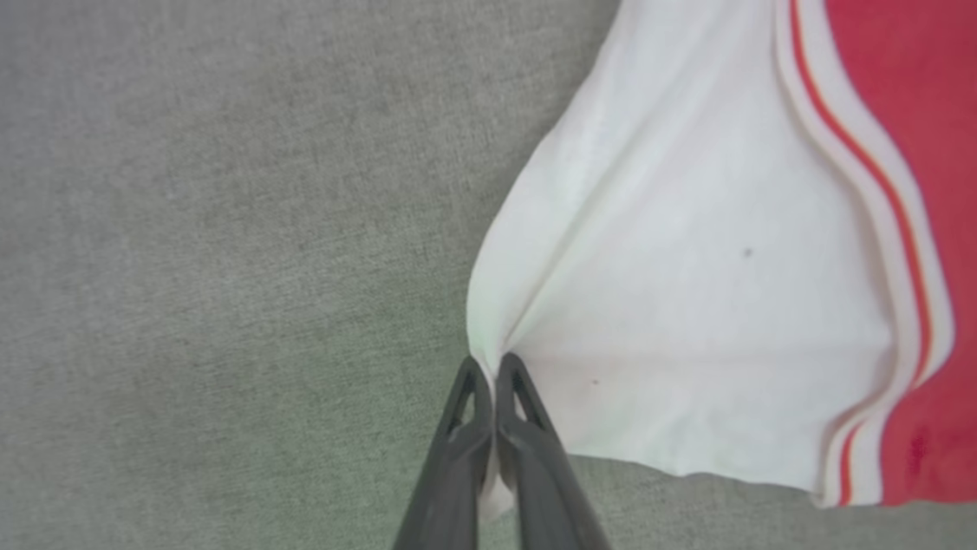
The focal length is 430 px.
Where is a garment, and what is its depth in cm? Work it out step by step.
Location: (708, 287)
Edges: (478, 256), (937, 250)
Span in pixels = sqrt((937 - 478)**2 + (256 - 250)**2) = 459 px
Actual span ~ 12.5 cm
Depth = focal length * actual span / span in pixels = 430 * 12.5 / 459 = 11.7 cm
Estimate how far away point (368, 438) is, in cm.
12.5
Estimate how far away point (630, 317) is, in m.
0.119
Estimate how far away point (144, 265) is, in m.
0.127
